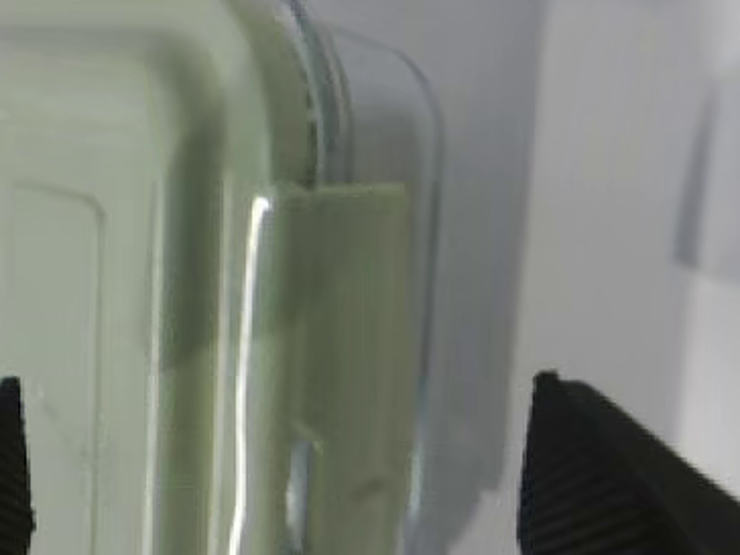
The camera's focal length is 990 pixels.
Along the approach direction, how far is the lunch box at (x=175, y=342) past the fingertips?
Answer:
Something like 21 millimetres.
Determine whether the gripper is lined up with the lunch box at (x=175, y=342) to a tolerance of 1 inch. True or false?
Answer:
true
